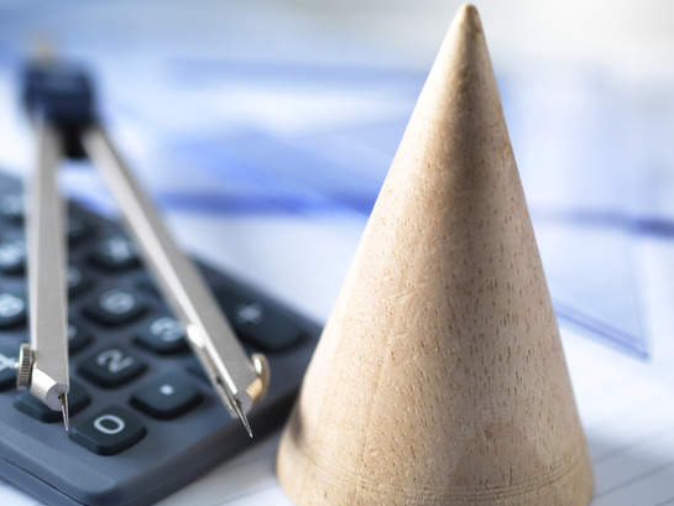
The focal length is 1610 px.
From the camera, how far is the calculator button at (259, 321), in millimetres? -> That's 356 millimetres.
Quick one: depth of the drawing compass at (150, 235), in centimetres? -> Its depth is about 37.0 centimetres.
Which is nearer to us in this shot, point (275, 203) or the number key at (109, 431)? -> The number key at (109, 431), I think.
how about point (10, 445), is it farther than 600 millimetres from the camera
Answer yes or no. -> No.
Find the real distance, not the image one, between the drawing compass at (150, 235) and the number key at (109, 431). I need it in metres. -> Somewhere around 0.068 metres.
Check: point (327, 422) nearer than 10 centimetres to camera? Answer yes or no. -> No.
